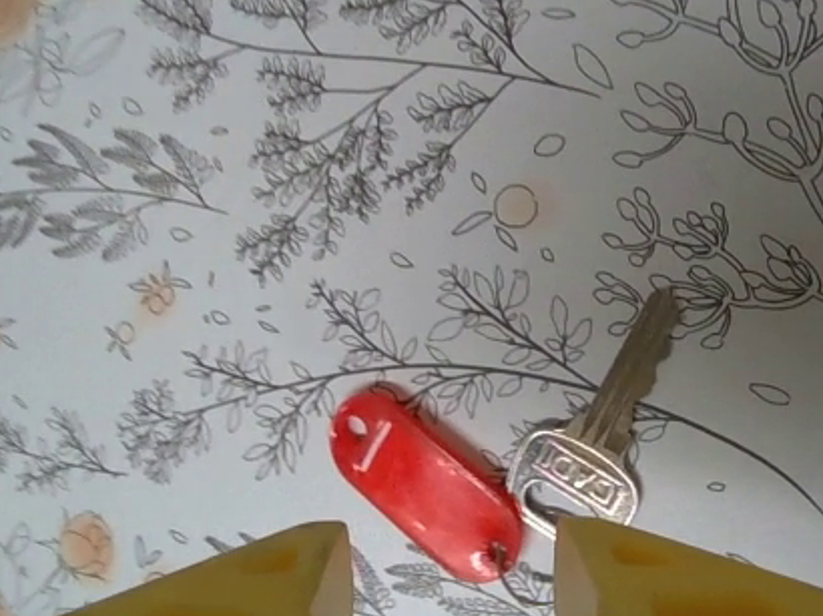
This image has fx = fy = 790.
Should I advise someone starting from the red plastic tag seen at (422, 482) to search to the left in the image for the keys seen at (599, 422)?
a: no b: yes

a

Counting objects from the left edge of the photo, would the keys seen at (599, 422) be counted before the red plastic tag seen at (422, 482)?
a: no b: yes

a

